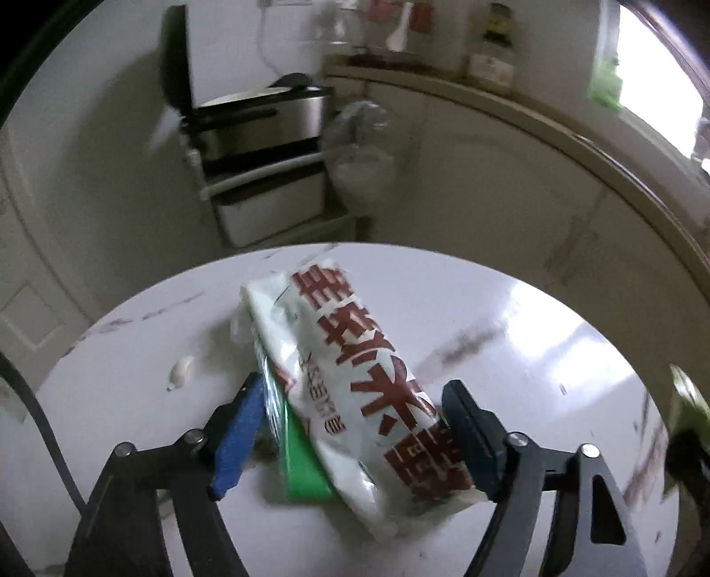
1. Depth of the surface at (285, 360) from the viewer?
4.1 in
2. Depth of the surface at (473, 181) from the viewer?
20.0 in
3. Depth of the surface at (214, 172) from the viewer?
19.1 in
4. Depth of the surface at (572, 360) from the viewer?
4.8 in
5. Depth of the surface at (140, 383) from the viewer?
3.9 in
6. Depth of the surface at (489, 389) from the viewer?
4.4 in
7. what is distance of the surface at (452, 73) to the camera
16.6 in
